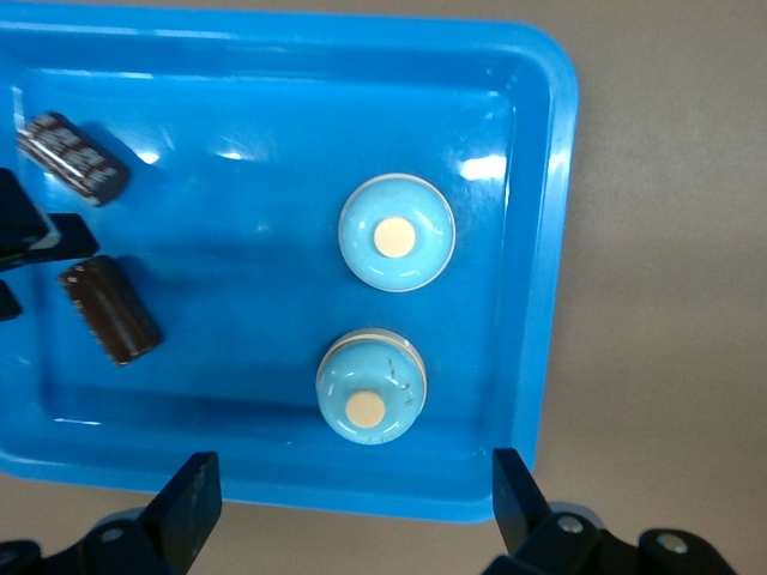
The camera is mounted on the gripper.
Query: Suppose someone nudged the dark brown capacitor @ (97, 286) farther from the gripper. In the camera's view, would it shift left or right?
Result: left
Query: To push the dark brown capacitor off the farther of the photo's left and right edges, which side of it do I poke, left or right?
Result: left
